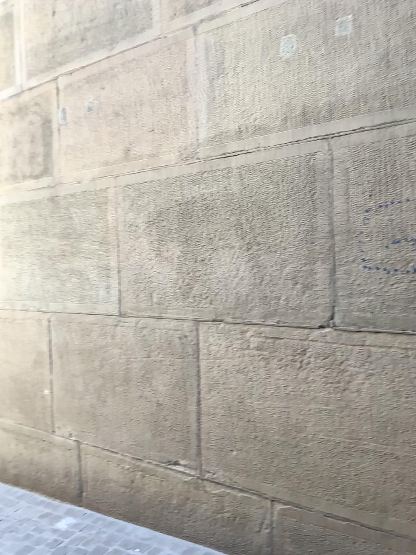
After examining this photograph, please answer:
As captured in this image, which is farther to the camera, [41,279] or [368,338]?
[41,279]

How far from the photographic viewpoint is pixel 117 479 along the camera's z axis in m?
3.07

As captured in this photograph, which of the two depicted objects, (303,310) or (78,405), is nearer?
(303,310)

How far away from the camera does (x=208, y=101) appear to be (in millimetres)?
2541

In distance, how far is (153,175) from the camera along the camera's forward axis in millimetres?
2779

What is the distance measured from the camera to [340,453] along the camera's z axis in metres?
2.18

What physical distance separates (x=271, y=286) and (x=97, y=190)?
1.40m

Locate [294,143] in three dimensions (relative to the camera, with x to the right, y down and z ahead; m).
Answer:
(0.42, -0.65, 2.26)

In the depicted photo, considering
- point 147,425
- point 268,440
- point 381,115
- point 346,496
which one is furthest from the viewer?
point 147,425

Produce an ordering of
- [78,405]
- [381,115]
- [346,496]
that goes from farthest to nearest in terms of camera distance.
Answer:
1. [78,405]
2. [346,496]
3. [381,115]

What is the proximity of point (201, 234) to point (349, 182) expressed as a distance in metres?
0.86

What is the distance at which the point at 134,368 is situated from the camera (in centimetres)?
293

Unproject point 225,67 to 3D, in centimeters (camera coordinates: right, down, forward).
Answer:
(9, -111, 247)

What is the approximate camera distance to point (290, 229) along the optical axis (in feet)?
7.50

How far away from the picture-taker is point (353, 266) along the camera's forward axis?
2.12 metres

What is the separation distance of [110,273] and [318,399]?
5.05 feet

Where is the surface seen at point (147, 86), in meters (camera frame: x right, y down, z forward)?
(-0.37, -1.14, 2.79)

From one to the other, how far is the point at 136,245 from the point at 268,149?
1.03 m

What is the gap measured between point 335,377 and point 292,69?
1496 millimetres

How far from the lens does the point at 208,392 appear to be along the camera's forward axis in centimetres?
261

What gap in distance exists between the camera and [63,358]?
3.33 meters

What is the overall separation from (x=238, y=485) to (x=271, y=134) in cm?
187

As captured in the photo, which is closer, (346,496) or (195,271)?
(346,496)
